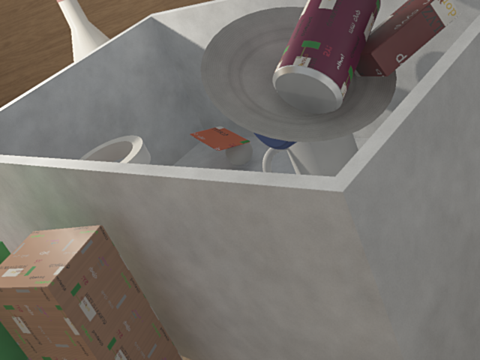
- Need the closer of the box at [403, 35] and the card at [220, 138] to the camera.
- In this photo, of the box at [403, 35] and the card at [220, 138], the one closer to the camera is the box.
- Need the closer of the ball at [239, 154] and pixel [70, 323] to the camera.
- In this photo, of the ball at [239, 154] and pixel [70, 323], the one closer to the camera is pixel [70, 323].
- Need the closer of pixel [363, 190] and the can at [324, 53] to the camera.
- In this photo, of pixel [363, 190] and the can at [324, 53], the one closer to the camera is pixel [363, 190].
- Need the closer of pixel [67, 140] and pixel [58, 16] to the camera.
- In this photo, of pixel [67, 140] and pixel [58, 16], the one closer to the camera is pixel [67, 140].
- Need the closer of pixel [25, 137] and pixel [200, 232] to the camera.
- In this photo, of pixel [25, 137] and pixel [200, 232], the one closer to the camera is pixel [200, 232].
- What is the direct line distance between the can at [324, 53] and the ball at [239, 154]?
- Measured point to point, the can at [324, 53] and the ball at [239, 154] are 35.7 centimeters apart.
- How far off is pixel [33, 331] from whoever took this picture?
- The picture puts pixel [33, 331] at a depth of 45.3 centimeters.
